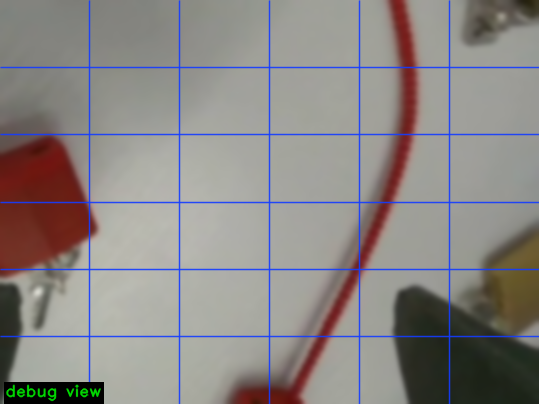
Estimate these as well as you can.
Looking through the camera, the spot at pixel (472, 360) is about 10.9 cm away.
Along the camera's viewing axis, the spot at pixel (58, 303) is 22.5 cm out.
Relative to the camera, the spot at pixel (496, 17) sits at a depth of 24.5 cm.
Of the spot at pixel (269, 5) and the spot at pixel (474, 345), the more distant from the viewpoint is the spot at pixel (269, 5).
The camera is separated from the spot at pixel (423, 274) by 30.8 cm.
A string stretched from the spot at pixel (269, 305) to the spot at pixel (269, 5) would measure 12.0 cm.
